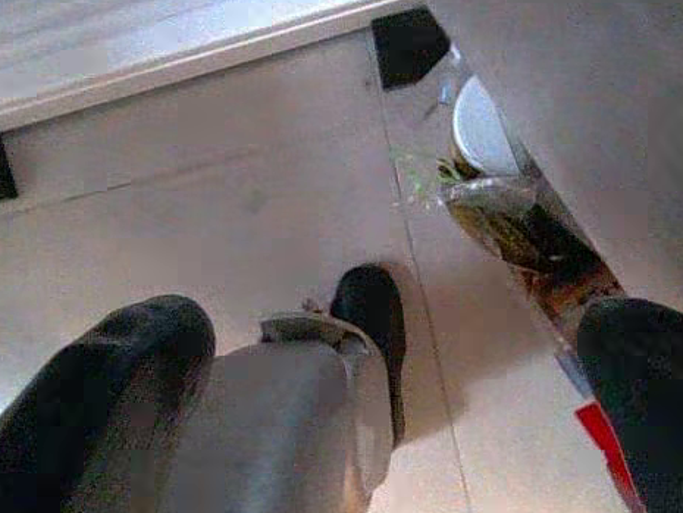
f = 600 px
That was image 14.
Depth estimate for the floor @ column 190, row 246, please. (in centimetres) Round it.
66 cm
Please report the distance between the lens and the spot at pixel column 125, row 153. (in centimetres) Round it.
65 cm
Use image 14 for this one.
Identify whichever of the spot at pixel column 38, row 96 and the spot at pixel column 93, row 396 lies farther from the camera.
The spot at pixel column 38, row 96
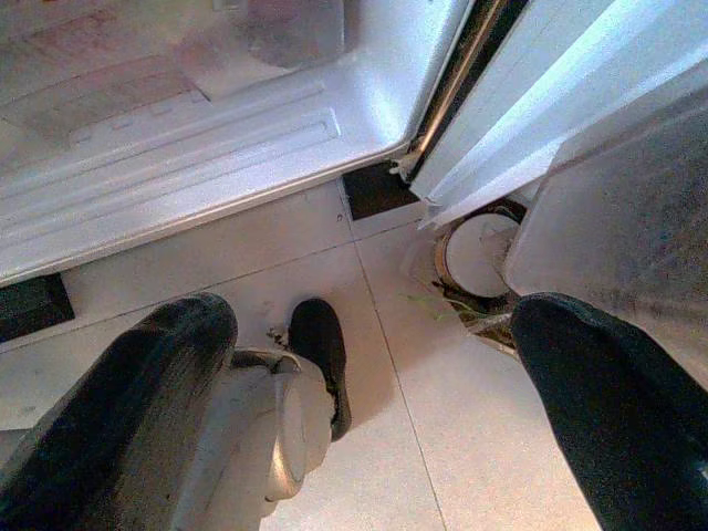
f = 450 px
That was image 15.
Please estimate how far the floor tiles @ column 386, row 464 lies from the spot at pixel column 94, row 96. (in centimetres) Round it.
61 cm
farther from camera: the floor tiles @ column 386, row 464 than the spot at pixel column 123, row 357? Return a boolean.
True
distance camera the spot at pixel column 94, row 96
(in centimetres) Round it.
51 cm
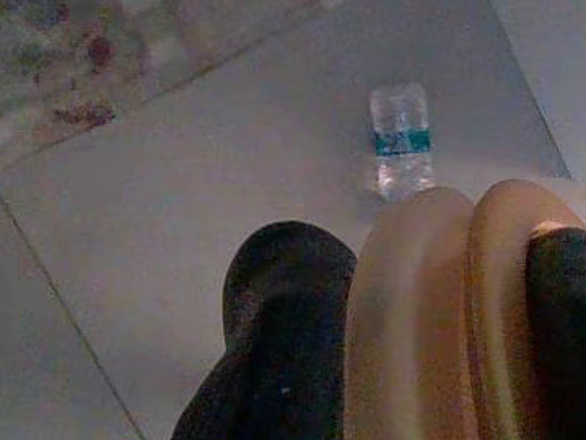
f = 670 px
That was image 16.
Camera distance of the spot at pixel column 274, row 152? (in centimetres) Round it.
66 cm
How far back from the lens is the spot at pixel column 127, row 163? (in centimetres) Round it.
67 cm
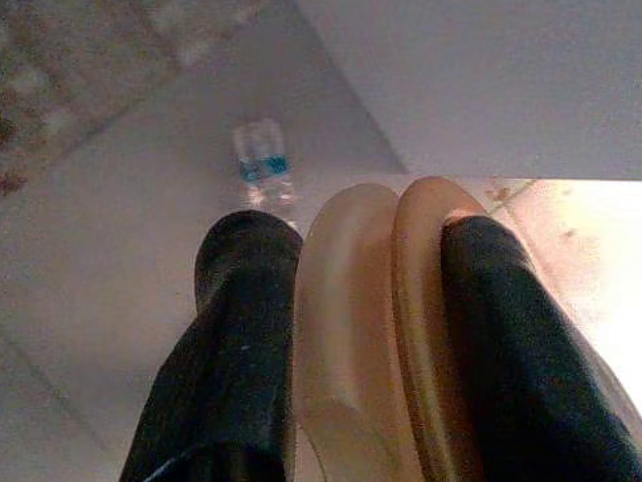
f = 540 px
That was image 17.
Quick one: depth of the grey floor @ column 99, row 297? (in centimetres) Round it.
65 cm
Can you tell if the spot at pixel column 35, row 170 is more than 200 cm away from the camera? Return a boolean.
False
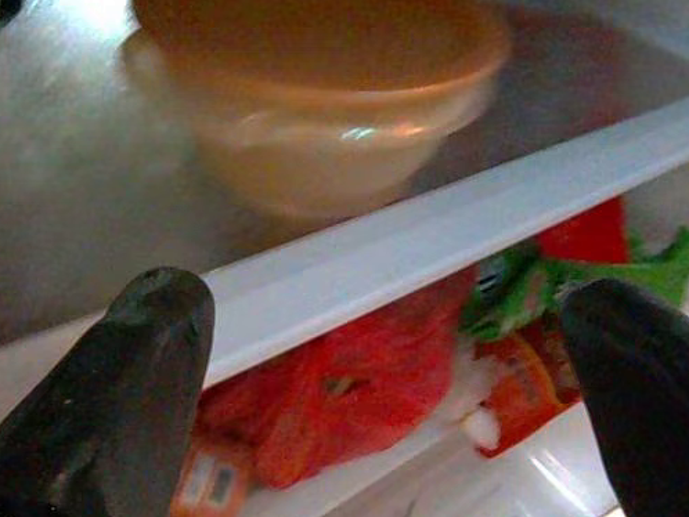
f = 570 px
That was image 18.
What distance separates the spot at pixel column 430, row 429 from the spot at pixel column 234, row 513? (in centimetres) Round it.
13 cm
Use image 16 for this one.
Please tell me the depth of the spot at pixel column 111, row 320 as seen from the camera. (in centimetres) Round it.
68 cm
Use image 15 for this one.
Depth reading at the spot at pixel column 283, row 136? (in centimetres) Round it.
53 cm
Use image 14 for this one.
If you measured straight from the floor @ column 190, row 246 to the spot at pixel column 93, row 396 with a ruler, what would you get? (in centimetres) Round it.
60 cm
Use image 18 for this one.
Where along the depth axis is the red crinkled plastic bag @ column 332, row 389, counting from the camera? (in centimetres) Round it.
32 cm
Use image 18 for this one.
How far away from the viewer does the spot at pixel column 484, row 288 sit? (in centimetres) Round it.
33 cm
